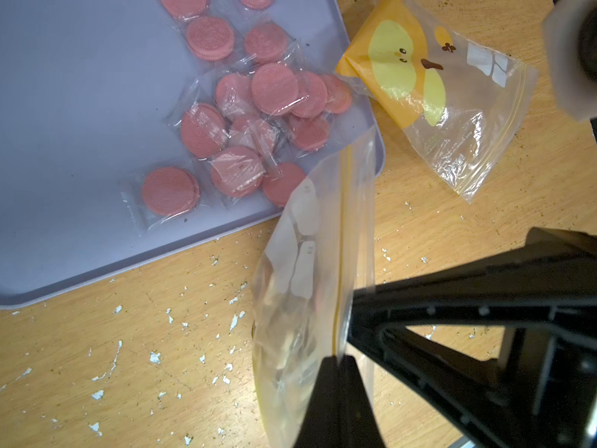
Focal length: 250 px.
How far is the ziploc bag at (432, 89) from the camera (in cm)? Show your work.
Real size: about 19.7 cm
Edge pixels: (354, 37), (510, 141)
Apparent size = sqrt((510 - 354)^2 + (141 - 37)^2) = 187 px
Depth = focal length * real size / apparent size = 250 * 19.7 / 187 = 26.3 cm
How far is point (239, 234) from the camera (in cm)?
25.5
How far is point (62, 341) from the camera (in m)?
0.217
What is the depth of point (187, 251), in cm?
24.2
